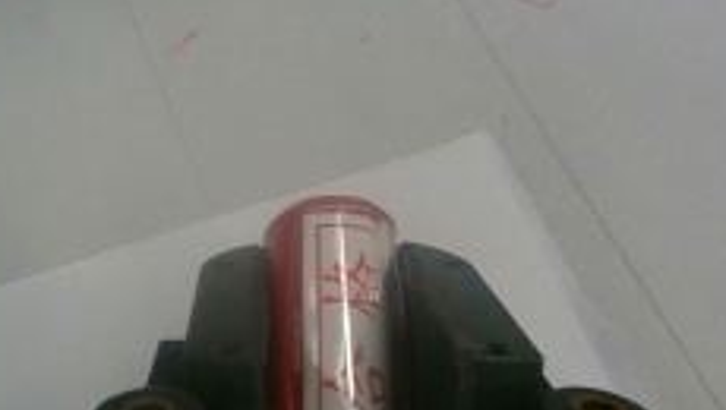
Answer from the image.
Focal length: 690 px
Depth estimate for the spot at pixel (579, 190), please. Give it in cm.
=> 18.7
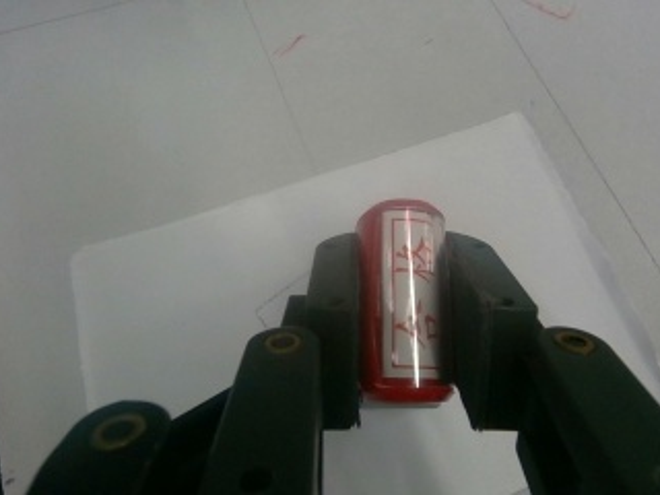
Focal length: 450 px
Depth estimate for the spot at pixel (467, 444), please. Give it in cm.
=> 12.0
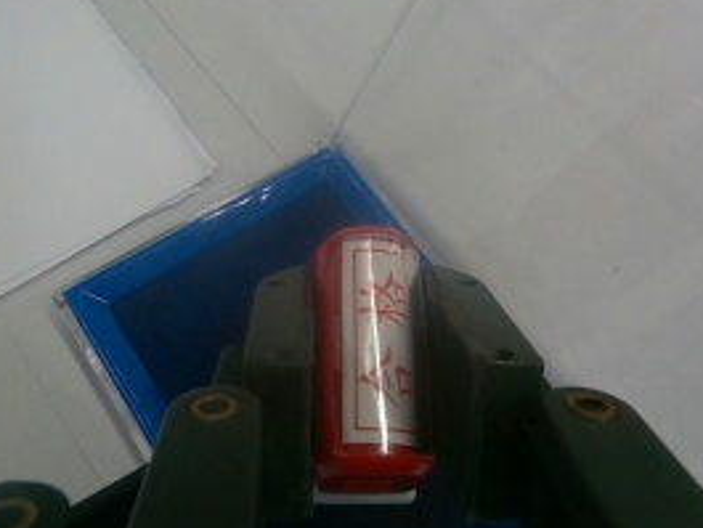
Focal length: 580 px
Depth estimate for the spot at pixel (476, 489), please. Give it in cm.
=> 7.5
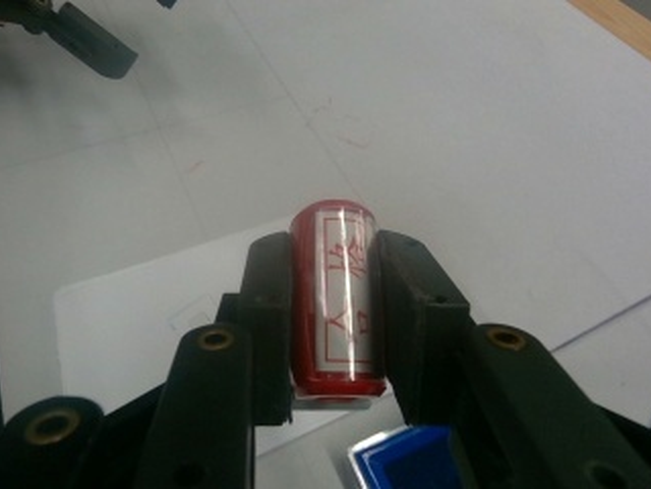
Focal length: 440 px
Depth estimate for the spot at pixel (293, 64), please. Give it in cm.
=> 32.5
